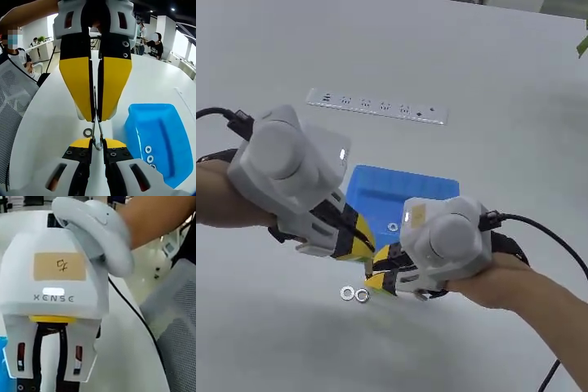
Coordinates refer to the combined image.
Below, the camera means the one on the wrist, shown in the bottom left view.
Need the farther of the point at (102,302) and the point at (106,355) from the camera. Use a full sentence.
Between the point at (102,302) and the point at (106,355), the greater distance from the camera belongs to the point at (106,355).
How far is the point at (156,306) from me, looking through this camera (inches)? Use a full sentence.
From where the picture was taken, the point at (156,306) is about 14.9 inches away.
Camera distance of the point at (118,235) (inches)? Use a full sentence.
From where the picture was taken, the point at (118,235) is about 3.5 inches away.
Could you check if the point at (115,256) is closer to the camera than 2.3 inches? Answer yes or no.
No.
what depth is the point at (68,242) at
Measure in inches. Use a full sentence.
In this image, the depth of the point at (68,242) is roughly 3.4 inches.
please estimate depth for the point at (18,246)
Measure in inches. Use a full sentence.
From the viewpoint of this photo, the point at (18,246) is 3.4 inches away.
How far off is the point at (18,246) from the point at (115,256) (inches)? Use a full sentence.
The direct distance between the point at (115,256) and the point at (18,246) works out to 2.1 inches.
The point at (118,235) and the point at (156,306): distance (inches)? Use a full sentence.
The 3D distance between the point at (118,235) and the point at (156,306) comes to 12.6 inches.
